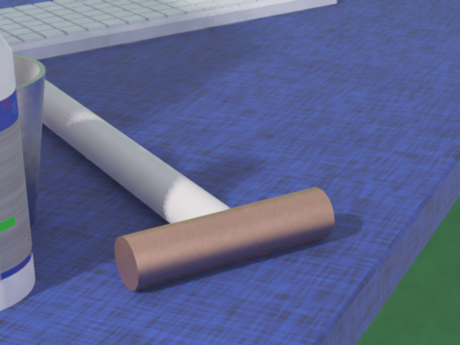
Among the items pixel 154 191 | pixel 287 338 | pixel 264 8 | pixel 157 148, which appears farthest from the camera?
pixel 264 8

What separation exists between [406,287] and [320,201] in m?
0.826

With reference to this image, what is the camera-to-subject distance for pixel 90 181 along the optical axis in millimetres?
652

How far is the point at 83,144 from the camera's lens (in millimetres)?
666

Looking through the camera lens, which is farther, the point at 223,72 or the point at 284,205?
the point at 223,72

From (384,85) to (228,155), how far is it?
17.6 centimetres

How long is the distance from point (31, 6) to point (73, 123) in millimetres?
340

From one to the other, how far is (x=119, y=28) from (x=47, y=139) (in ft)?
0.753

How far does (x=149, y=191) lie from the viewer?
592mm

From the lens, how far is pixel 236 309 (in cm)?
50.6

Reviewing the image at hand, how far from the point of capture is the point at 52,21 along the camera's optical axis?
937mm

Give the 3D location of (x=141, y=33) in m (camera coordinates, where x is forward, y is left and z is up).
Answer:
(0.932, 0.074, 0.117)

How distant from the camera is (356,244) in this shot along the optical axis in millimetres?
566

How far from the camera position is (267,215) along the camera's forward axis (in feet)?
1.785

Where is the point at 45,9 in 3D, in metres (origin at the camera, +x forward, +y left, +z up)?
(0.980, 0.164, 0.145)

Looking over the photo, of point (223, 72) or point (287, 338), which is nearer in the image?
point (287, 338)

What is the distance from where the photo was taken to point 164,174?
1.943 feet
